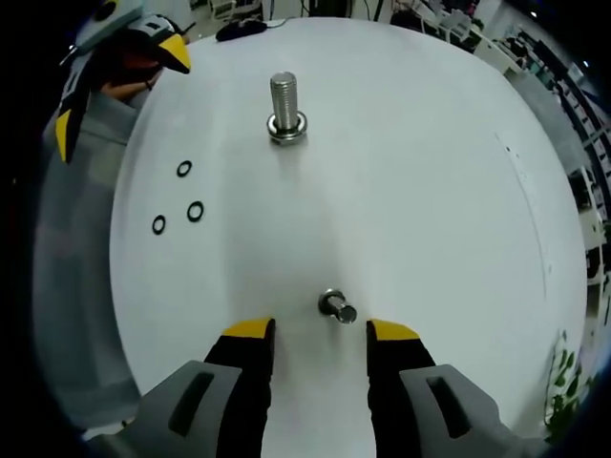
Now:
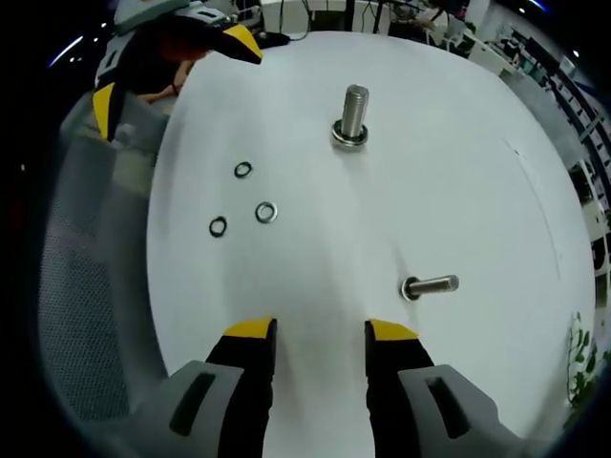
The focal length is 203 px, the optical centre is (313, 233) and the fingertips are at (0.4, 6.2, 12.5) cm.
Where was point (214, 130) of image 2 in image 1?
[170, 128]
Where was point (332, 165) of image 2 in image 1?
[266, 161]
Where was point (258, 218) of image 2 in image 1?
[189, 217]
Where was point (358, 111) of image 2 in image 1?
[287, 101]
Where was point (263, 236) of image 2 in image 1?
[195, 234]
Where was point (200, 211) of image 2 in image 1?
[147, 209]
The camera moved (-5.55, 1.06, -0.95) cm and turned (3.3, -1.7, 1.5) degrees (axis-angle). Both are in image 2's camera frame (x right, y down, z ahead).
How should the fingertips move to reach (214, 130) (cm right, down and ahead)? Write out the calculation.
In image 1: (170, 128)
Lens distortion: too large to triangulate
Depth by eye ≈ 20.1 cm
Right of the camera ≈ -11.9 cm
Down from the camera ≈ -12.5 cm
From the fingertips = (right, down, depth) - fingertips = (-11.9, -12.5, 20.1) - (0.4, 6.2, 12.5) = (-12.3, -18.7, 7.6) cm
Is that point where the fingertips would close? no
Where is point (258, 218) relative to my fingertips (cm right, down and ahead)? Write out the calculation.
In image 1: (189, 217)
Lens distortion: too large to triangulate
Depth by eye ≈ 16.5 cm
Right of the camera ≈ -4.6 cm
Down from the camera ≈ -1.3 cm
From the fingertips = (right, down, depth) - fingertips = (-4.6, -1.3, 16.5) - (0.4, 6.2, 12.5) = (-5.0, -7.5, 4.0) cm
Is that point where the fingertips would close? no
